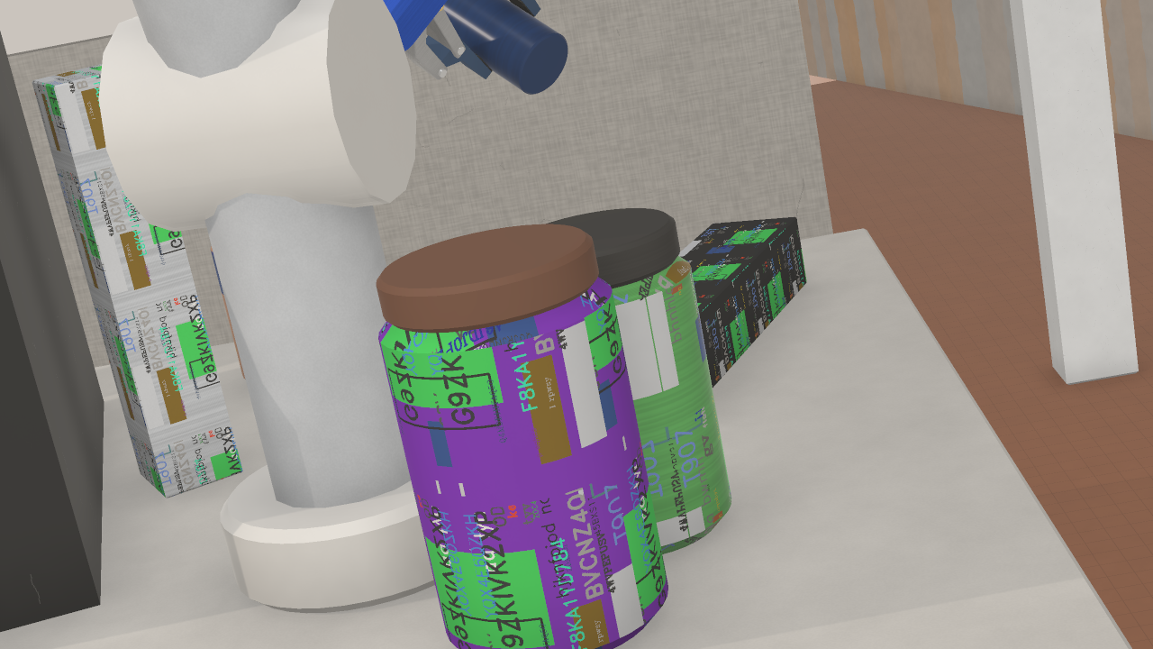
Query: Please report the distance between the lens and the cylinder located at x=510, y=41. Use millimetres.
Result: about 939 millimetres
Query: Find the real distance, not the image one, between the spot at pixel x=177, y=229 and the jar located at x=522, y=440. Use millimetres.
Result: about 190 millimetres
Query: Let me know the depth of the spot at pixel x=177, y=229. Use millimetres.
Result: about 683 millimetres
